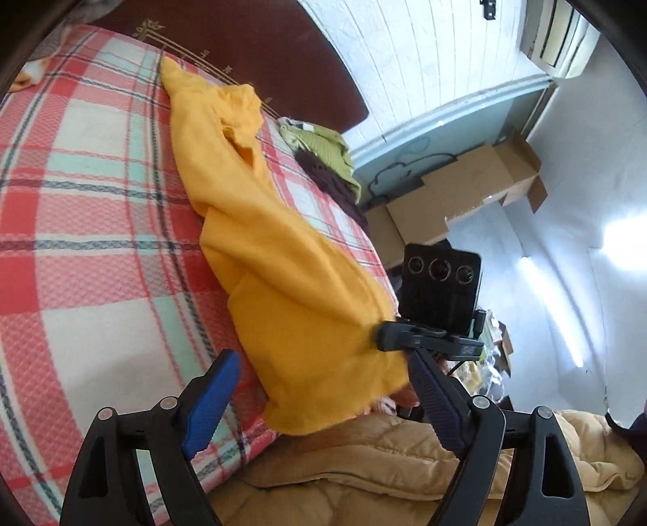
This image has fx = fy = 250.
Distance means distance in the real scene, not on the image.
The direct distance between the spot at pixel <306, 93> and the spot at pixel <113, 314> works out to 64.9 cm.
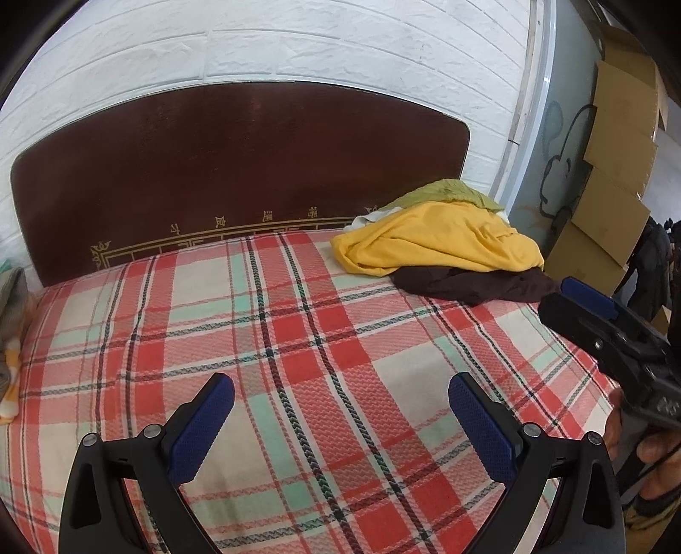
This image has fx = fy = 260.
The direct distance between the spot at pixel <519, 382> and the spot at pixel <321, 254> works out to 30.3 cm.
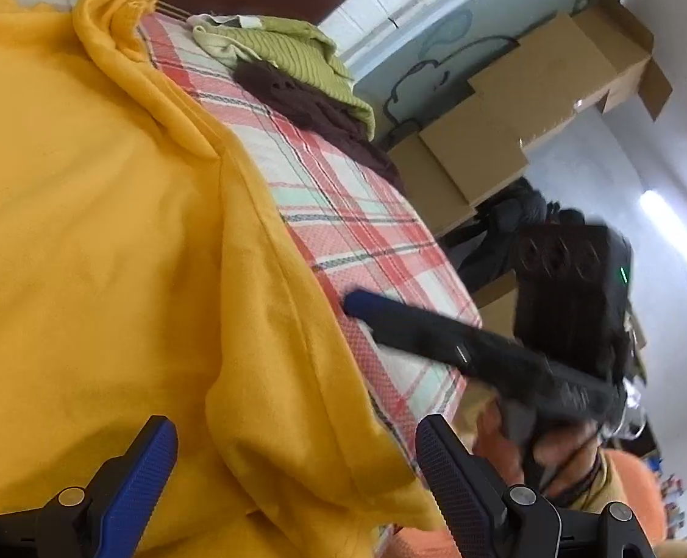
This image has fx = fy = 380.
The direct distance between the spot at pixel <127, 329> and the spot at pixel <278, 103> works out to 37.5 cm.
